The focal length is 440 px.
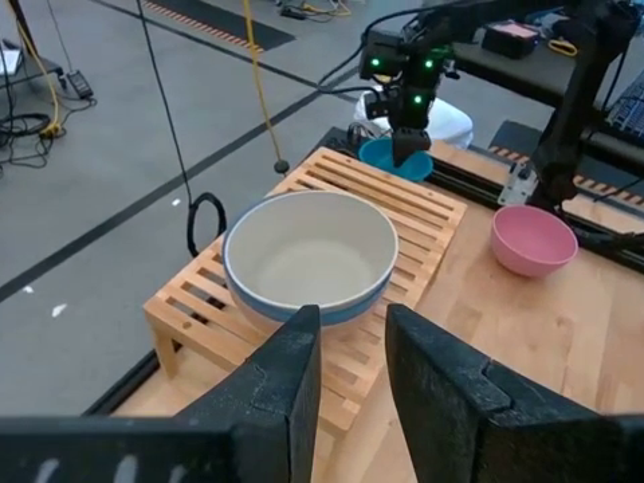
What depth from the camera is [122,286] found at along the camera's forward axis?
169.6 centimetres

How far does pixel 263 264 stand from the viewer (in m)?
0.462

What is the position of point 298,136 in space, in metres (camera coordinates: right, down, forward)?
(-0.139, -0.617, 2.553)

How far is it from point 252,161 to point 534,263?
1.812m

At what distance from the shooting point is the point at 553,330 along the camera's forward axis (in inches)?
27.90

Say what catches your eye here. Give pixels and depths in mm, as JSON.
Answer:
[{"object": "shelf", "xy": [353, 352], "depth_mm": 451}]

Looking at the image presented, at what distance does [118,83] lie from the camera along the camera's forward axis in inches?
110.80

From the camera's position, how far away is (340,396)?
41.6cm

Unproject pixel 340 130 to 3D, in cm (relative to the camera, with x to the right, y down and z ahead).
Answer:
(6.7, -41.4, 163.0)

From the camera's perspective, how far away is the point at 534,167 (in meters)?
0.852

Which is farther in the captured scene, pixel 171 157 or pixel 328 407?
pixel 171 157

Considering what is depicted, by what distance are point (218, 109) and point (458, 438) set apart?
2824 mm

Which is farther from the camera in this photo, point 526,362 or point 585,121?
point 585,121

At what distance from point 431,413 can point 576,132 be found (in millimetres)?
834

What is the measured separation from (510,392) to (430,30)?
67.6 cm

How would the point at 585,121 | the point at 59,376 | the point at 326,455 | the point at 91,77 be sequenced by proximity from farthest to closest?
the point at 91,77, the point at 59,376, the point at 585,121, the point at 326,455

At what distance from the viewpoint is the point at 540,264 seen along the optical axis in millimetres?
732

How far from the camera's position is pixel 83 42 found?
3.171 meters
